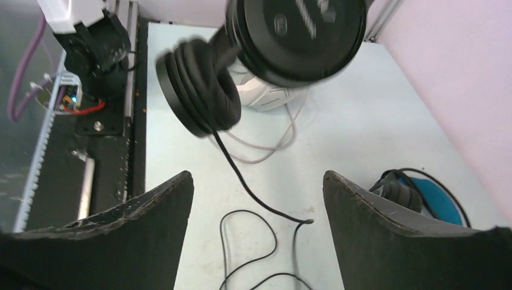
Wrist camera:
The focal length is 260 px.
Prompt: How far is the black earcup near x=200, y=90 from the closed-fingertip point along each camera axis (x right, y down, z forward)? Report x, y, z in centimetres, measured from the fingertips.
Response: -3.4, -5.1, 0.5

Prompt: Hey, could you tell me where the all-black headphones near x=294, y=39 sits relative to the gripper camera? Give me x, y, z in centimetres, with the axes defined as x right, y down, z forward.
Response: 1.6, -4.8, 11.8

